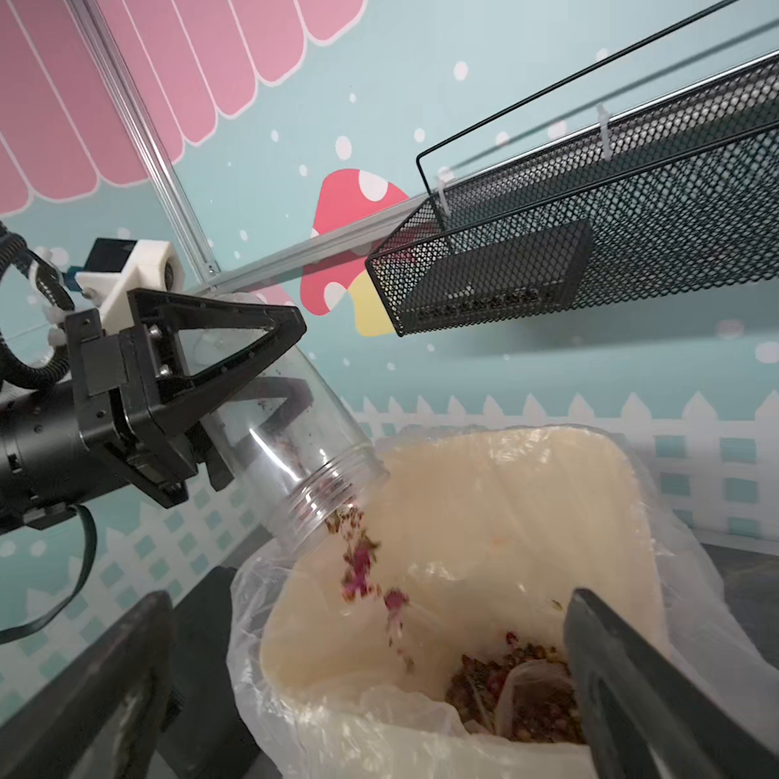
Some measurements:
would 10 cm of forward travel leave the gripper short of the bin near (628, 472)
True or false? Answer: true
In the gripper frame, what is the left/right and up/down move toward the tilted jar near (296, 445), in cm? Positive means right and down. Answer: [-3.7, 3.3]
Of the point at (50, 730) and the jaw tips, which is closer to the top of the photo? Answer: the jaw tips
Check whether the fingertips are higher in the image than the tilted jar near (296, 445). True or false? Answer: false
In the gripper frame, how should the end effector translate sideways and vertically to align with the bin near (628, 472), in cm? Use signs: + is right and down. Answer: [15.2, 7.6]
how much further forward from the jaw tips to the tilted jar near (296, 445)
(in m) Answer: 0.111
